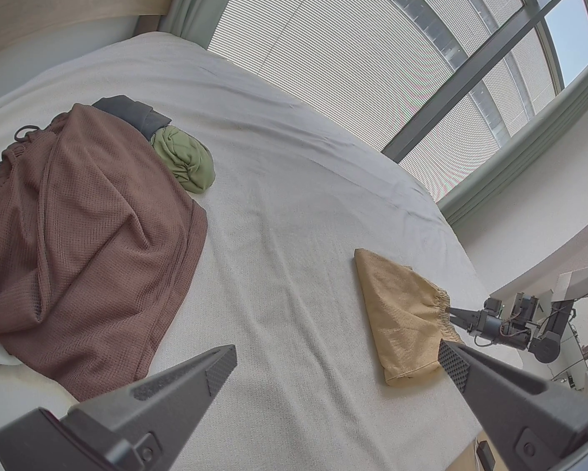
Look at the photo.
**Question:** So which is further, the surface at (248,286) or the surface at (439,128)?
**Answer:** The surface at (439,128)

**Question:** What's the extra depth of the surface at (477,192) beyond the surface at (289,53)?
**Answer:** Approximately 0.498 metres

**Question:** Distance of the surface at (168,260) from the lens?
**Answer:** Approximately 0.233 metres

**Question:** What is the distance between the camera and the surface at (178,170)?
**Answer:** Approximately 0.311 metres

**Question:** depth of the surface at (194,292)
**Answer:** Approximately 0.247 metres

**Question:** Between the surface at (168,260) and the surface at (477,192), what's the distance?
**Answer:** Approximately 2.177 metres

